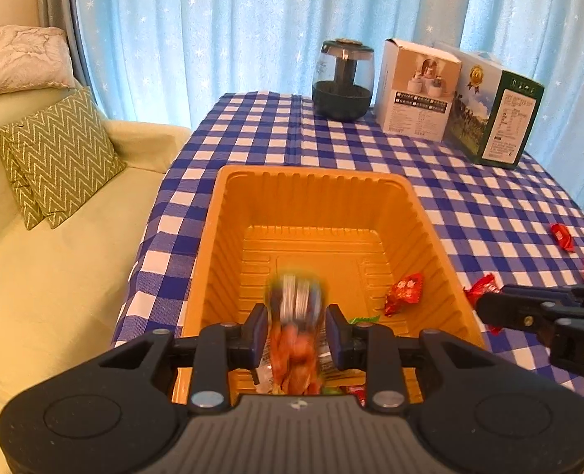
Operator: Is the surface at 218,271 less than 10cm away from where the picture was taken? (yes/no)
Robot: No.
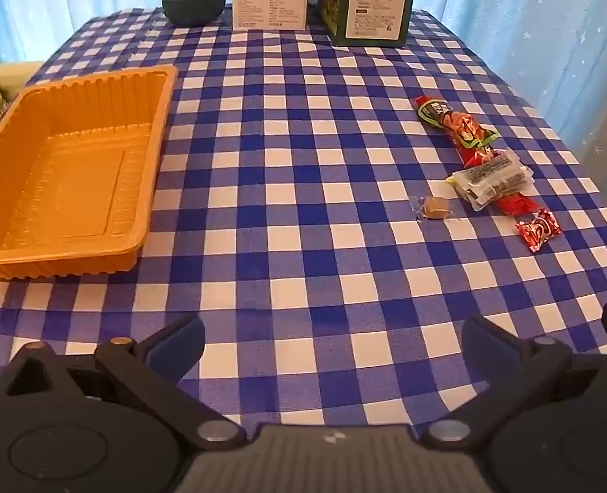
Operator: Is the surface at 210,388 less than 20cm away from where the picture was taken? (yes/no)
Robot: No.
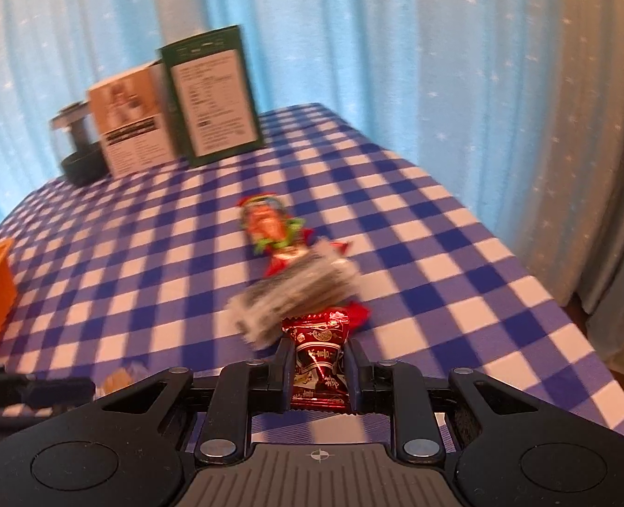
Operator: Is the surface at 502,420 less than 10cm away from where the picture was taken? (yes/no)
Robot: Yes.
